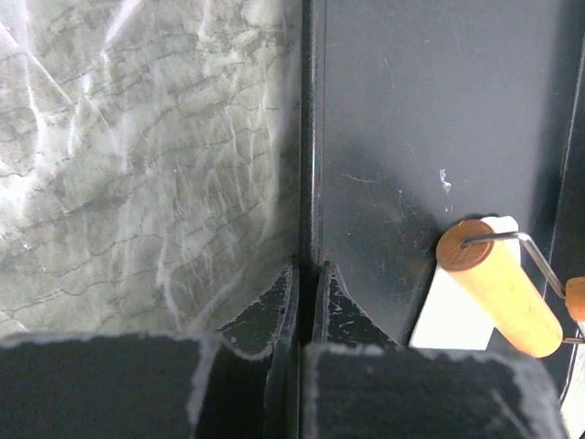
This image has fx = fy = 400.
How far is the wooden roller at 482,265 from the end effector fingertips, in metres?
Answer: 0.082 metres
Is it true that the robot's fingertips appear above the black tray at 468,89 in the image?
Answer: no
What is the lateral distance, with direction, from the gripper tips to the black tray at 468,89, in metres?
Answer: right by 0.073 metres
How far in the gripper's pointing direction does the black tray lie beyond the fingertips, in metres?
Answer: 0.094 metres
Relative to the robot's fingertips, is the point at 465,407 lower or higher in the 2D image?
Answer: lower
